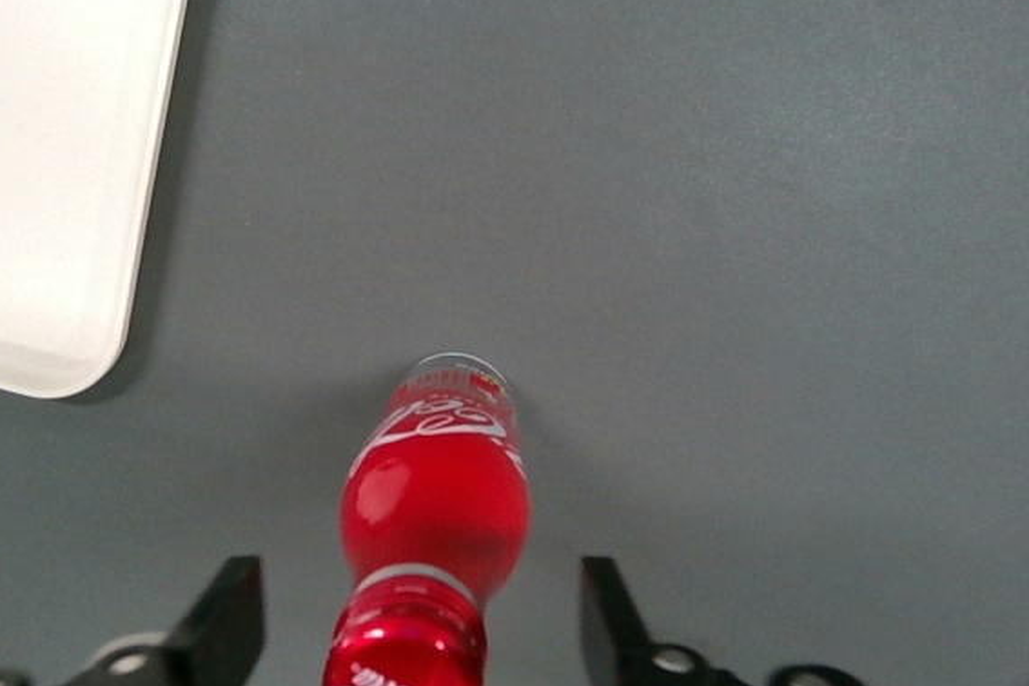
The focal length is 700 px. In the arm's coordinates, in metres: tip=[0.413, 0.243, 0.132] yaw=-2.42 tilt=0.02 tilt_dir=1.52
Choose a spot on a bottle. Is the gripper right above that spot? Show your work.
Bottle: at (432, 525)
Where the gripper would land: (412, 582)
Offset right in the image ≈ 0.004 m
Offset up in the image ≈ 0.009 m
Image right, in the arm's axes = (cos(yaw), sin(yaw)) = (cos(-2.42), sin(-2.42)) = (-0.751, -0.661)
Image up, in the arm's axes = (-sin(yaw), cos(yaw)) = (0.661, -0.751)
Move = offset right × image right + offset up × image up = 0.004 × (-0.751, -0.661) + 0.009 × (0.661, -0.751) = (0.003, -0.009) m
New position = tip + move = (0.413, 0.243) + (0.003, -0.009) = (0.416, 0.234) m
Length of the move = √(0.003² + (-0.009)²) = 0.009 m
Lined up (within 0.02 m)? 0.009 < 0.02, so yes
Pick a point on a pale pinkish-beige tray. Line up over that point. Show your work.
Pale pinkish-beige tray: at (15, 124)
Where the gripper would land: (412, 582)
Offset right in the image ≈ -0.169 m
Offset up in the image ≈ 0.126 m
Image right, in the arm's axes = (cos(yaw), sin(yaw)) = (cos(-2.42), sin(-2.42)) = (-0.751, -0.661)
Image up, in the arm's axes = (-sin(yaw), cos(yaw)) = (0.661, -0.751)
Move = offset right × image right + offset up × image up = -0.169 × (-0.751, -0.661) + 0.126 × (0.661, -0.751) = (0.210, 0.017) m
New position = tip + move = (0.413, 0.243) + (0.210, 0.017) = (0.623, 0.260) m
Length of the move = √(0.210² + 0.017²) = 0.211 m
Lined up to begin with (within 0.02 m)? 0.211 ≥ 0.02, so no
